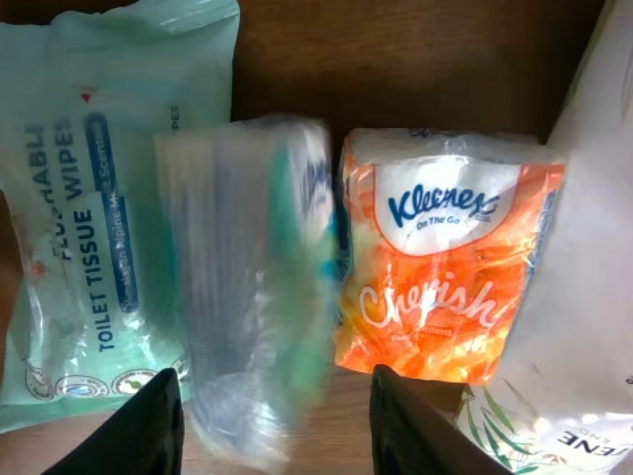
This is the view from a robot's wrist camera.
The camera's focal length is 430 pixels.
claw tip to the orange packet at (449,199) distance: 6.0 cm
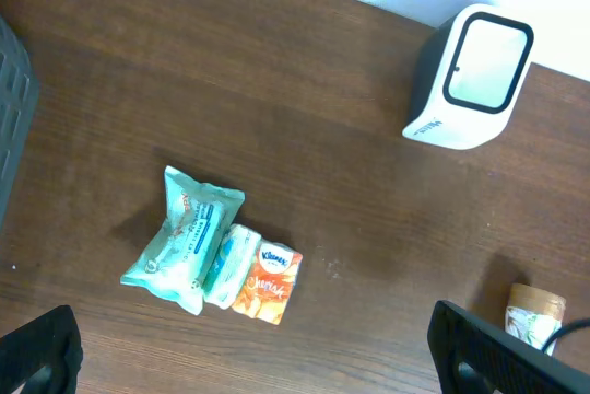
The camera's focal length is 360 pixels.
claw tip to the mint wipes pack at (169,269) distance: 24.0 cm
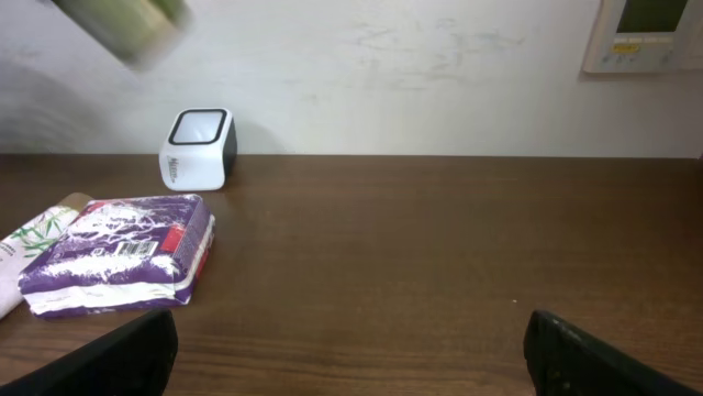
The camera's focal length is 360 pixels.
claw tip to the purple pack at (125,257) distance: 28.1 cm
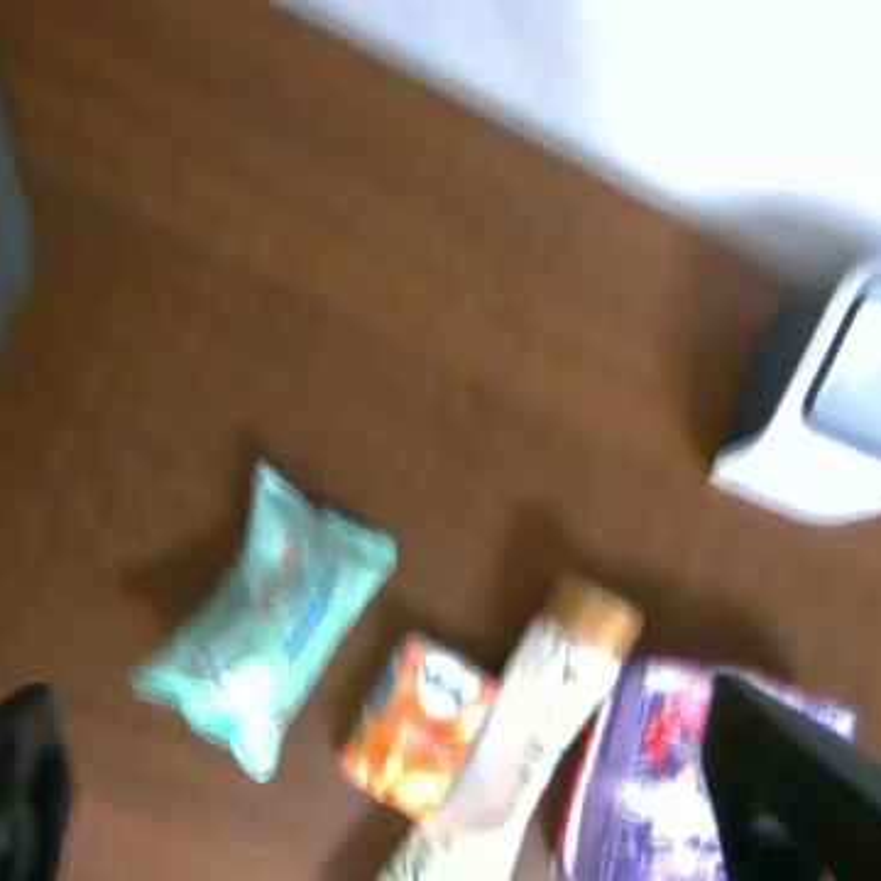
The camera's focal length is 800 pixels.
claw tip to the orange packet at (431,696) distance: 31.3 cm
